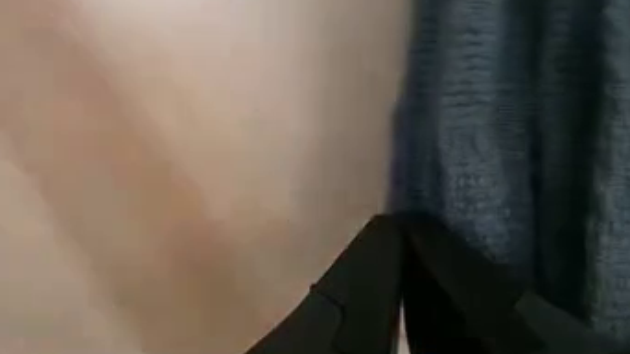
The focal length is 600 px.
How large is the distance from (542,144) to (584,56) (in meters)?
0.017

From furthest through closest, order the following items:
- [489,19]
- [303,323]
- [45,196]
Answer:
[45,196] > [489,19] > [303,323]

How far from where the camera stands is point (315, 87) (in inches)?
4.43

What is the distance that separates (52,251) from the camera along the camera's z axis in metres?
0.125

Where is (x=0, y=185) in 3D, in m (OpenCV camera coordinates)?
(-0.063, 0.002, 0.124)

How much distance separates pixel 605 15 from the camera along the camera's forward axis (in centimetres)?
9.7

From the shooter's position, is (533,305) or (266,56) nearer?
(533,305)

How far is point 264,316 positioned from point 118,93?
0.052 m

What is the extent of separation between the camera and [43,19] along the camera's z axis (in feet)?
0.383

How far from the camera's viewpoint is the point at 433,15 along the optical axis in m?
0.104

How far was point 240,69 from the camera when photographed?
11.4 centimetres

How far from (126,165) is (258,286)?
1.40 inches

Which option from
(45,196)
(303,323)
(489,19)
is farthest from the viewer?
(45,196)

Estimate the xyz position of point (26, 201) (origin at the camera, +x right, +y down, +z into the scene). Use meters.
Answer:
(-0.058, 0.005, 0.124)

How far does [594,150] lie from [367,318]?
0.056 meters

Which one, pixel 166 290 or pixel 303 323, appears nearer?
pixel 303 323

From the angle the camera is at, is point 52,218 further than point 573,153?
Yes

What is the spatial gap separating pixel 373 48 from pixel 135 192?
55mm

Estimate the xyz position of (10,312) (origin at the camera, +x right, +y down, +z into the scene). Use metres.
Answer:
(-0.063, 0.028, 0.129)

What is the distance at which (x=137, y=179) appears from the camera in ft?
0.394

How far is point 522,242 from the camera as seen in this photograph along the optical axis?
102 millimetres

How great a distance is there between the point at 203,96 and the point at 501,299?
0.228ft

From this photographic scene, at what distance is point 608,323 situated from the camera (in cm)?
9.8
